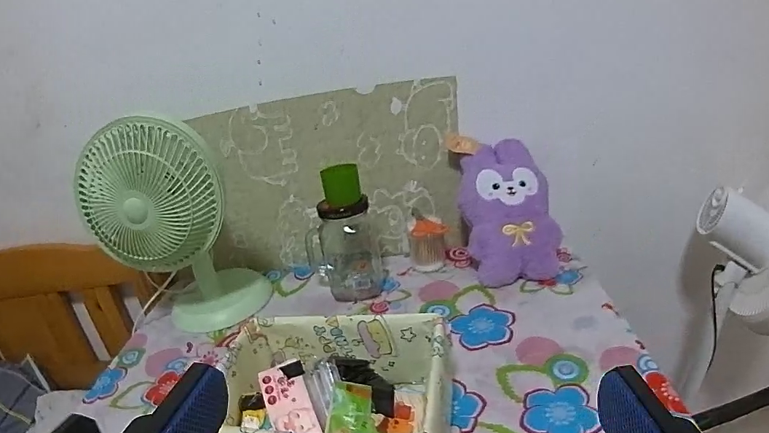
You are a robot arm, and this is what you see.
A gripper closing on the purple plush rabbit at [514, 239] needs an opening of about 11.9 cm.
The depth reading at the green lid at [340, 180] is 58.2 cm.
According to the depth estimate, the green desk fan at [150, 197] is 47.2 cm from the camera.
